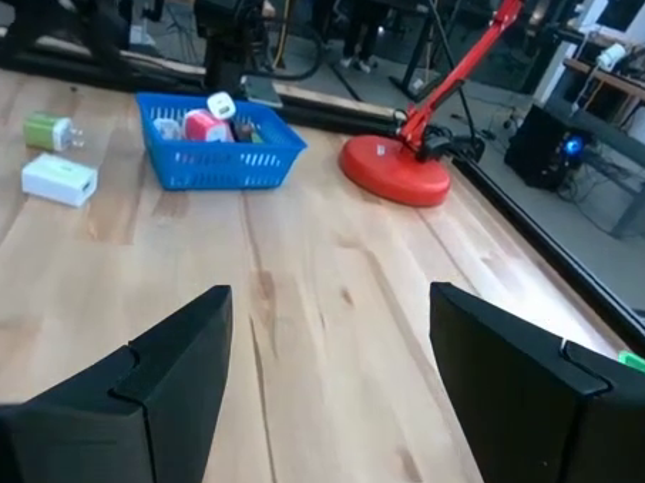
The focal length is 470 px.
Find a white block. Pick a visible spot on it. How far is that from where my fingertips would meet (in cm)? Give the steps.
Where the fingertips would meet: at (340, 309), depth ≈ 10.9 cm
White block: at (57, 178), depth ≈ 37.3 cm
Forward = object depth - fingertip depth = 37.3 - 10.9 = 26.4 cm
Right of the fingertips ≈ -20.2 cm
Down from the fingertips ≈ -5.9 cm
Straight-line distance = √(forward² + right² + down²) = √(26.4² + (-20.2)² + (-5.9)²) = 33.8 cm
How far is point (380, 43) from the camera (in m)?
4.615
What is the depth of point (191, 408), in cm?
7.6
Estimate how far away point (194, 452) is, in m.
0.078
